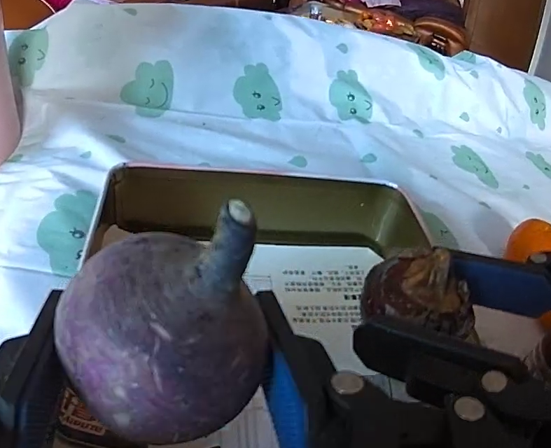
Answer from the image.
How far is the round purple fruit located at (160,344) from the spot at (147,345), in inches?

0.1 in

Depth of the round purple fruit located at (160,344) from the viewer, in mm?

75 mm

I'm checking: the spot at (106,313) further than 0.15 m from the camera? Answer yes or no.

No

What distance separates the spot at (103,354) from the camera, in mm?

74 mm

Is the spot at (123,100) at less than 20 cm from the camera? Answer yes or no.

No

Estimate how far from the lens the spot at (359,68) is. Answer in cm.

40.3 cm

